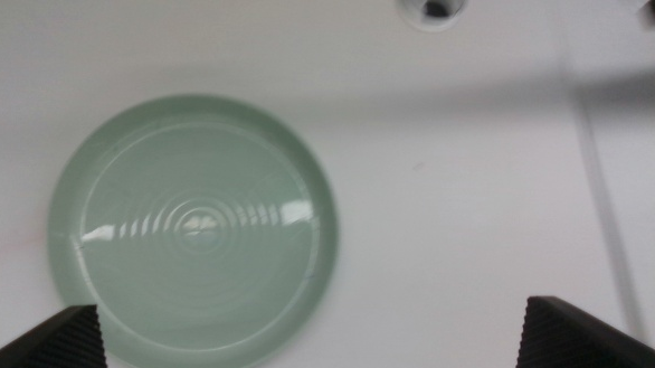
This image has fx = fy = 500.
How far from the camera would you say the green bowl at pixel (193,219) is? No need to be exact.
33 cm
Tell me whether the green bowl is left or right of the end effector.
left
